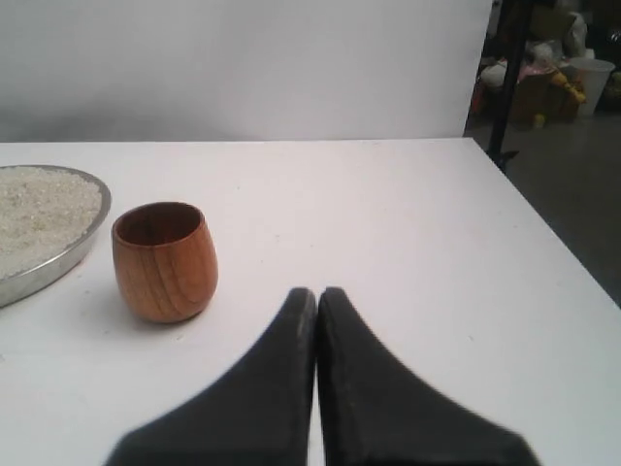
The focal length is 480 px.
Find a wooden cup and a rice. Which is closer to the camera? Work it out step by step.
Wooden cup: pixel (162, 247), depth ≈ 33.3 cm
Rice: pixel (49, 206), depth ≈ 48.3 cm
Depths: 33.3 < 48.3
Answer: wooden cup
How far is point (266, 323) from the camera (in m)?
0.379
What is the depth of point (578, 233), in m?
2.004
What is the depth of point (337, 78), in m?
0.684
